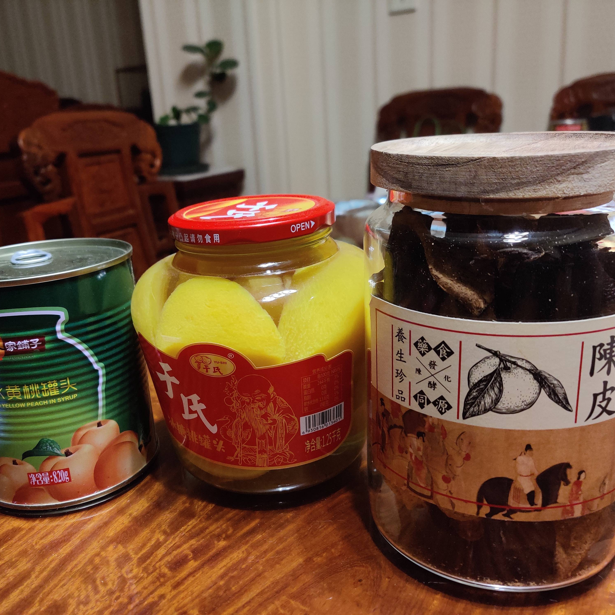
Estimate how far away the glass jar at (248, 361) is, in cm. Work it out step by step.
Opposite edges: (248, 195), (248, 492)
Real size ≈ 16.5 cm
Size in the image = 492 - 195 = 297 px
Focal length ≈ 640 px
Depth = focal length × real size / size in the image = 640 × 16.5 / 297 = 35.6 cm
